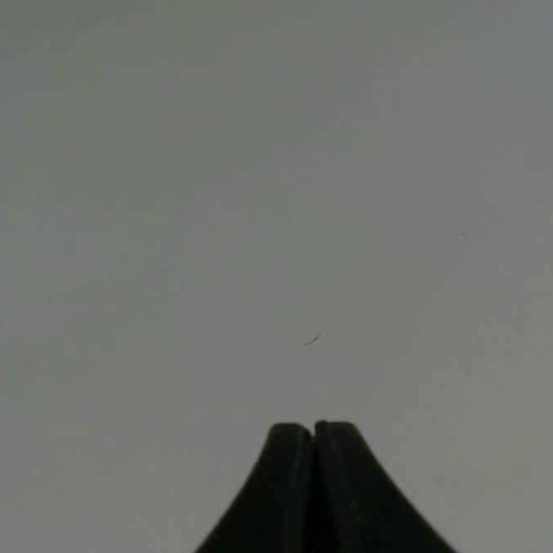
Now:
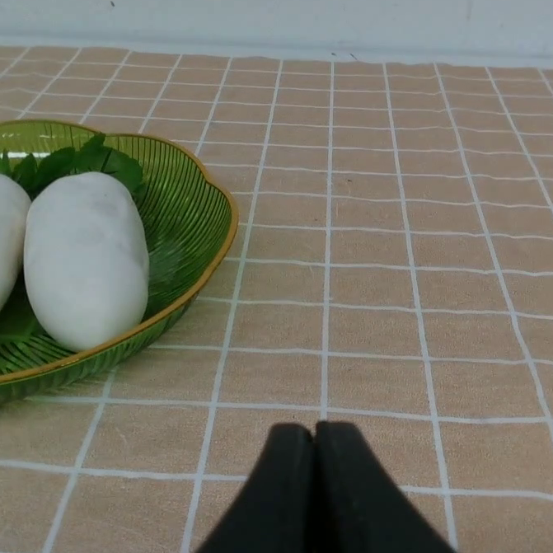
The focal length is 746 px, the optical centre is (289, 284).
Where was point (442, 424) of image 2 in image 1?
out of view
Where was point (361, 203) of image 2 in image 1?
out of view
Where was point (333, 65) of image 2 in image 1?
hidden
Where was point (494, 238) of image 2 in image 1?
out of view
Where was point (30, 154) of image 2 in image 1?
out of view
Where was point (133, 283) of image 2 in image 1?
out of view
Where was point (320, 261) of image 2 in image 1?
out of view
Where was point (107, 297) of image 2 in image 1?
out of view
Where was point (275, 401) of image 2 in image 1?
out of view
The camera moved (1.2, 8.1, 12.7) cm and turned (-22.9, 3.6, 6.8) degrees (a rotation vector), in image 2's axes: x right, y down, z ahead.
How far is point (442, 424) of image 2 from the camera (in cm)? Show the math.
Same point in image 1: out of view, so can't triangulate
Depth ≈ 31.7 cm
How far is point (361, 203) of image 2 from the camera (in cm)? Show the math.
Same point in image 1: out of view, so can't triangulate
Depth ≈ 47.7 cm
